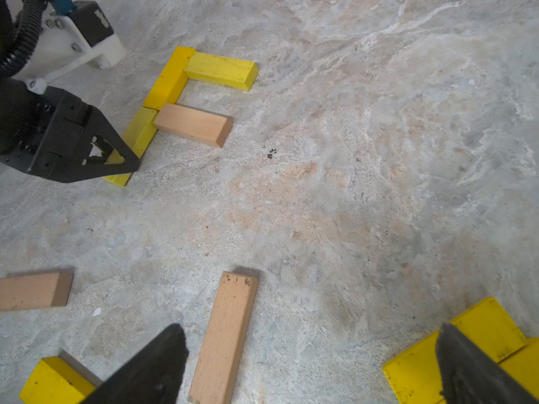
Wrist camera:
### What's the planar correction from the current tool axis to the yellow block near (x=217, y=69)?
Left: 109 millimeters, then up: 61 millimeters.

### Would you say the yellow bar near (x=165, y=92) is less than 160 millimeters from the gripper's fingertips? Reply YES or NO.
NO.

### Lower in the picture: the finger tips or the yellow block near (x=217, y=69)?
The finger tips.

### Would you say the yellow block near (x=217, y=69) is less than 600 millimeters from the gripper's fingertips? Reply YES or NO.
YES.

